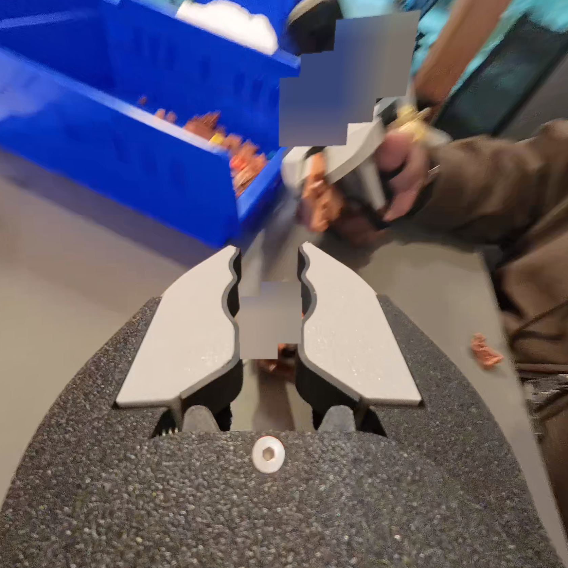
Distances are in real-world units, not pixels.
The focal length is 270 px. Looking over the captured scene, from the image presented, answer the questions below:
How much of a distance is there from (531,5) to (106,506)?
476.8 centimetres

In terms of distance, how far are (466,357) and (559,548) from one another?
0.120 m

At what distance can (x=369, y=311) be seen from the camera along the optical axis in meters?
0.089

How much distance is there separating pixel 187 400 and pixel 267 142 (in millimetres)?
358

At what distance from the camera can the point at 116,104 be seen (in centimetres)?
15.9

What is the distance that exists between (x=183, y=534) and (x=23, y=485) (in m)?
0.032

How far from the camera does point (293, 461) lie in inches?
2.01

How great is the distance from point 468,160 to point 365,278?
0.164 metres

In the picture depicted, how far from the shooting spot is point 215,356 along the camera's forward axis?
2.88 inches

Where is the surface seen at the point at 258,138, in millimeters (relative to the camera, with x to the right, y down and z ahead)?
(-35, -194, 349)

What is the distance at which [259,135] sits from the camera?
34.6 centimetres

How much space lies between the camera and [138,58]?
0.321 metres

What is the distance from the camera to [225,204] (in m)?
0.195

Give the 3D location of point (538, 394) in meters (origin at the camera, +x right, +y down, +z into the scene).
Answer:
(0.210, 0.090, 0.244)

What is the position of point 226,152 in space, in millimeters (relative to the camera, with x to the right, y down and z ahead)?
(-36, -81, 159)

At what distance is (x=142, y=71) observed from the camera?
33.1 cm

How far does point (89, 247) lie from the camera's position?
0.702 ft

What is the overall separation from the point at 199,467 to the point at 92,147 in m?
0.243
